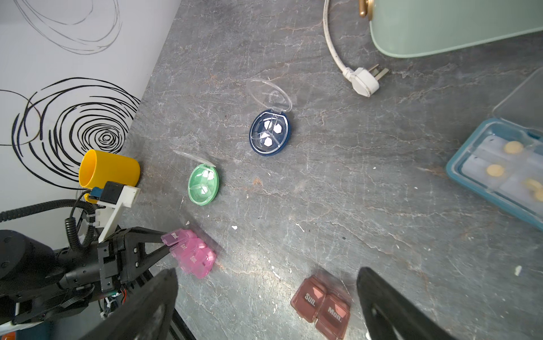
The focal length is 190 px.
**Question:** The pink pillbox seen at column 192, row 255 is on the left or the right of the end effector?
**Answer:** The answer is left.

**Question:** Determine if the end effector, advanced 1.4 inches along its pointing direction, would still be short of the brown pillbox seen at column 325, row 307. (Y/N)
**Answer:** Y.

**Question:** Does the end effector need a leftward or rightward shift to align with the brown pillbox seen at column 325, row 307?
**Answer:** Going by the photo, right.

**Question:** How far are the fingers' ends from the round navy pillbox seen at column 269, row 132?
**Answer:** approx 9.5 inches

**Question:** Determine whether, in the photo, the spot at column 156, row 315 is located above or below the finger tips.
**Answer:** The spot at column 156, row 315 appears below the finger tips in the photo.

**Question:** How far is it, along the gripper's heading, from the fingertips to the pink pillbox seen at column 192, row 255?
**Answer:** 6.7 inches along the approach axis.

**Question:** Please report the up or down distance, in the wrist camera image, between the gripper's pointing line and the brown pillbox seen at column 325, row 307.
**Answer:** Moving 5.2 inches down aligns it.

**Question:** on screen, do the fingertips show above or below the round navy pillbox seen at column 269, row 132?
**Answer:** The fingertips appear below the round navy pillbox seen at column 269, row 132 in the shot.

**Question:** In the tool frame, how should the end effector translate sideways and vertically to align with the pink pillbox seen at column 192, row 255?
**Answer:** You'd move 5.2 inches left and 7.3 inches down.

